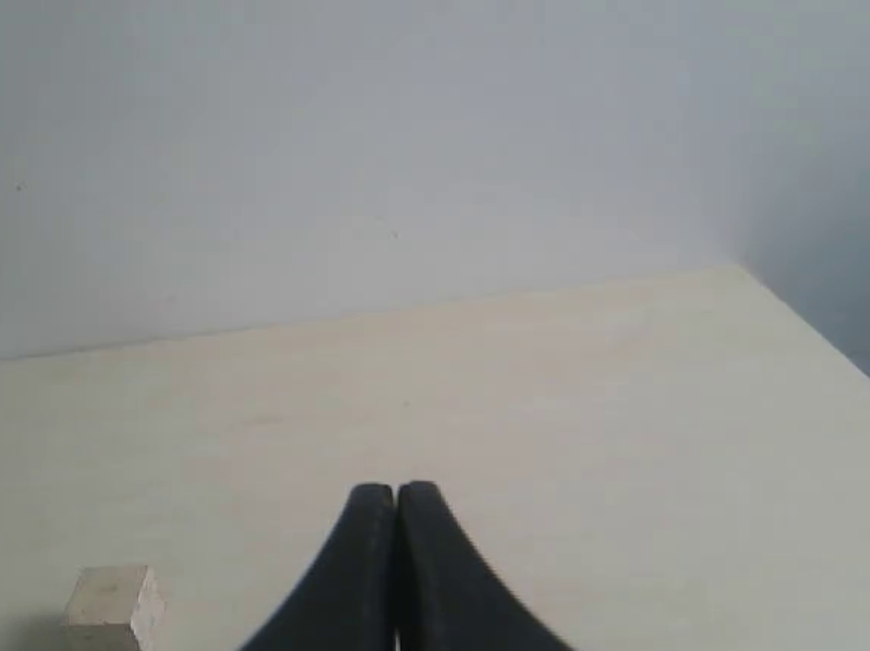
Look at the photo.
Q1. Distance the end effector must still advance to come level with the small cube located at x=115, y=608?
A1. 225 mm along the approach axis.

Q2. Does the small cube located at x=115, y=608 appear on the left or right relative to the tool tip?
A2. My answer: left.

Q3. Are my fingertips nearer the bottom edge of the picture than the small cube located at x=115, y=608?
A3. No.

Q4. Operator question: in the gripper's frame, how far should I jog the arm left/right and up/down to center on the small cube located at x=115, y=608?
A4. Move 144 mm left and 205 mm down.

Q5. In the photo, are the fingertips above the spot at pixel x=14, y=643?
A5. Yes.

